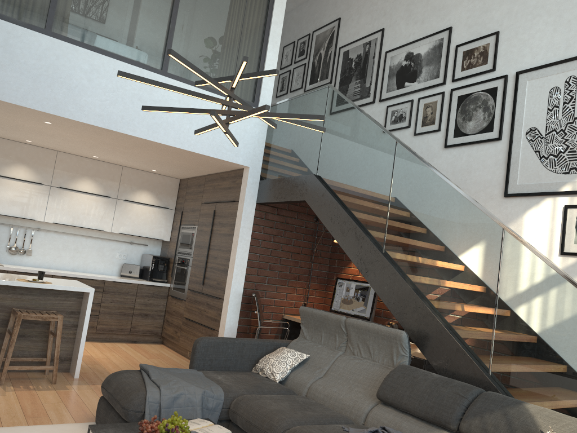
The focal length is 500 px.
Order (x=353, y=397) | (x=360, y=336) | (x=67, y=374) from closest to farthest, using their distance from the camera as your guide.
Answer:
1. (x=353, y=397)
2. (x=360, y=336)
3. (x=67, y=374)

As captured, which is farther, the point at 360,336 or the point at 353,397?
the point at 360,336

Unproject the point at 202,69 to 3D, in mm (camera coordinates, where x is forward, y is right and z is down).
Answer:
(5519, -949, -1628)

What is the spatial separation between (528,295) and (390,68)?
384cm

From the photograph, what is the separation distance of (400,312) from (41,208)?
16.1 feet

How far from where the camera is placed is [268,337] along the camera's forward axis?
5.93m

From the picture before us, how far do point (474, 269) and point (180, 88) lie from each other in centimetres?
222

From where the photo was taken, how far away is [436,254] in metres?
3.64

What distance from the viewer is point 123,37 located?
16.5ft

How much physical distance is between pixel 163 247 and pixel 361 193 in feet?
13.5

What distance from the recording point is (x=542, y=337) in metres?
2.92

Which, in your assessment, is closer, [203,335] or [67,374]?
[67,374]

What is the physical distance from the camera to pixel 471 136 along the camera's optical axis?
4953 millimetres

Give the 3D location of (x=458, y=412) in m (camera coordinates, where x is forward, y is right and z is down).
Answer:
(2.84, 0.97, 1.11)

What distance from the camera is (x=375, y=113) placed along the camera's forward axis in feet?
20.4

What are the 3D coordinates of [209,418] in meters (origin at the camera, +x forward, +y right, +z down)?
(3.32, -0.53, 1.34)

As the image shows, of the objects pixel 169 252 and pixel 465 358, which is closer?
pixel 465 358

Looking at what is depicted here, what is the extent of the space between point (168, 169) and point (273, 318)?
8.16 ft

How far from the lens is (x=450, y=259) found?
3.54 meters

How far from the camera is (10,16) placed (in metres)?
4.47

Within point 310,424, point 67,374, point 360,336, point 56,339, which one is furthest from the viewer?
point 67,374

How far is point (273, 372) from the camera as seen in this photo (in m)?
4.03

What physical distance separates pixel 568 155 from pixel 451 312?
1.80 m
